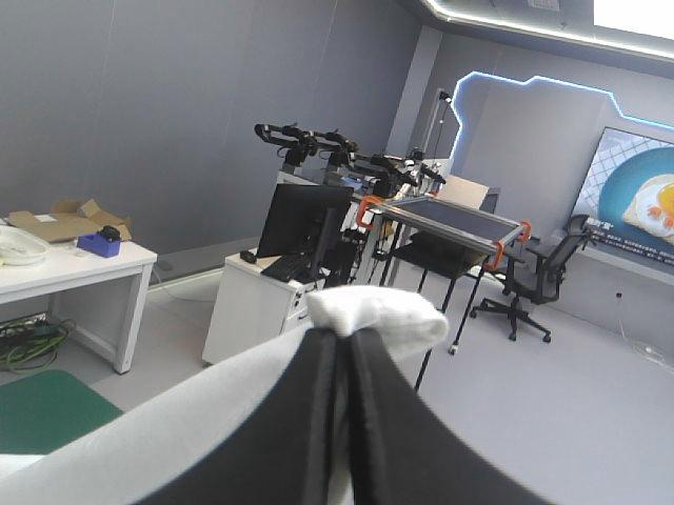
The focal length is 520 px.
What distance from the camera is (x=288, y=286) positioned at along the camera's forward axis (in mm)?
1857

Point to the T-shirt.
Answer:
(374, 309)

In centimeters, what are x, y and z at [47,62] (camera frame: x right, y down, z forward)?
(-97.9, -56.4, 178.8)

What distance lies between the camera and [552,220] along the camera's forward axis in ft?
12.915

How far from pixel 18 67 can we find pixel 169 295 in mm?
1303

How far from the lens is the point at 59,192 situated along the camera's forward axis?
2.004 m

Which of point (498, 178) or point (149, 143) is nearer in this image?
point (149, 143)

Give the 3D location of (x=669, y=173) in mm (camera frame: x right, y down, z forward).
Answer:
(2266, -374, 3567)

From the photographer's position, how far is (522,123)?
3.959m

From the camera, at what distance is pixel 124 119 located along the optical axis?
2.136 m

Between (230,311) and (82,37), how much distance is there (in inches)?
44.14

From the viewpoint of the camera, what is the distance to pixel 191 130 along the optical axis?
2.477m

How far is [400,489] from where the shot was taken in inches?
2.43

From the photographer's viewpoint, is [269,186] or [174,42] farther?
[269,186]

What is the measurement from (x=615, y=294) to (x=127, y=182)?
11.549 ft

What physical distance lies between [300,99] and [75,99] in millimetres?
1490

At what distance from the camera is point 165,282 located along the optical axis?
2741 millimetres
